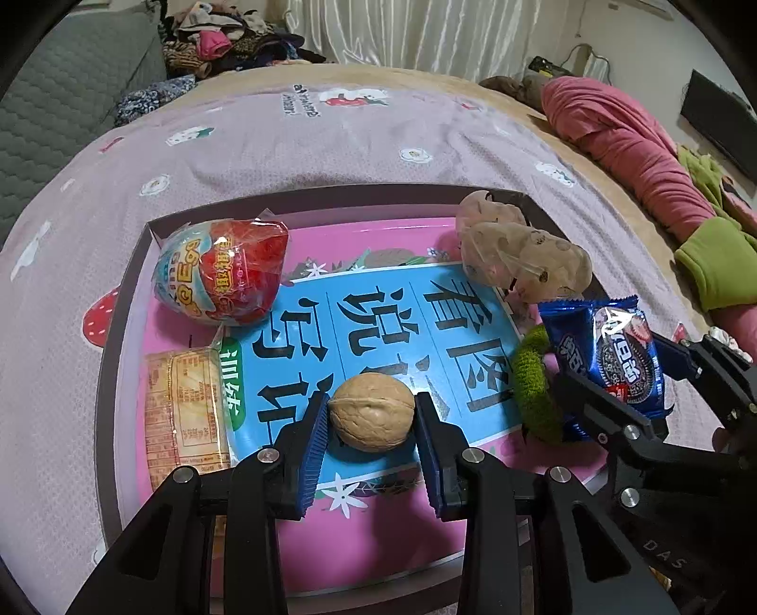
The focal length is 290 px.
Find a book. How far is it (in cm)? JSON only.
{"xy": [388, 341], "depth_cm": 15.5}
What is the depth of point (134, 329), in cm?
12.7
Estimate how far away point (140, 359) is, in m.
0.126
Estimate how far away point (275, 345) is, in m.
0.146
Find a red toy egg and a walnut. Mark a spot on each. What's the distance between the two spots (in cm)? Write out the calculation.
Red toy egg: at (223, 272), depth ~ 11.6 cm
Walnut: at (372, 410), depth ~ 10.5 cm
Difference in the image plane ~ 8.6 cm
Depth difference = 11.6 - 10.5 = 1.1 cm
Straight-line distance = sqrt(difference in the image plane**2 + depth difference**2) = sqrt(8.6**2 + 1.1**2) = 8.7 cm
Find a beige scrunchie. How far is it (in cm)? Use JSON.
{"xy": [521, 251], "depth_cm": 14.7}
